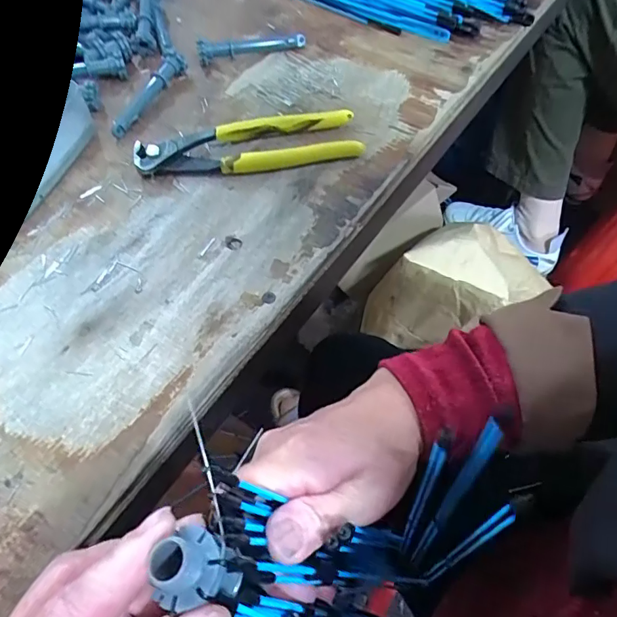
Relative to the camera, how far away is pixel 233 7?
0.504 metres

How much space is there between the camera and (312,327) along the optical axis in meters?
0.981

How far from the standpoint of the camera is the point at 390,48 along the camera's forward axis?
45.6 cm

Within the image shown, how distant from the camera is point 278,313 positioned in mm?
304

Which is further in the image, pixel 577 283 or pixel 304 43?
pixel 577 283

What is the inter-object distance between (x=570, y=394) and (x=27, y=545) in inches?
10.90

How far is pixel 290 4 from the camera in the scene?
0.505 meters

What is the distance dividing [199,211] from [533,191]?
0.805 metres

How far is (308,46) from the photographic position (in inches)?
18.16

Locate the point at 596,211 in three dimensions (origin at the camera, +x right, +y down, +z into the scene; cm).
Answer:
(72.9, -24.6, 124.1)

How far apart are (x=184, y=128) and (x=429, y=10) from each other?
0.258 m

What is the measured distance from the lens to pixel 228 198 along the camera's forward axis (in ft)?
1.162

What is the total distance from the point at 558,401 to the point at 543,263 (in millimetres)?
820

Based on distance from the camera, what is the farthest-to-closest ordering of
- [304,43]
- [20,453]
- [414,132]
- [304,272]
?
[304,43]
[414,132]
[304,272]
[20,453]

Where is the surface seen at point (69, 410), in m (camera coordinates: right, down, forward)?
(-0.133, 0.057, 0.273)

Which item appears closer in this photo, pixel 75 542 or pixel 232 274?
pixel 75 542

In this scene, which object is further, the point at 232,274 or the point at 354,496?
the point at 232,274

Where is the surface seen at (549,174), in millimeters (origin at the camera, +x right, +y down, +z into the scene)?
(450, -249, 916)

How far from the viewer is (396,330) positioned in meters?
0.693

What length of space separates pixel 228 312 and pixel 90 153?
0.639 feet

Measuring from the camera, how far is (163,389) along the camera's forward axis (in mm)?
276

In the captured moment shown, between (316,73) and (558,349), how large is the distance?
32.1cm

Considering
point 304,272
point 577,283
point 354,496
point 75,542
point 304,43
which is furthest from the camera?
point 577,283
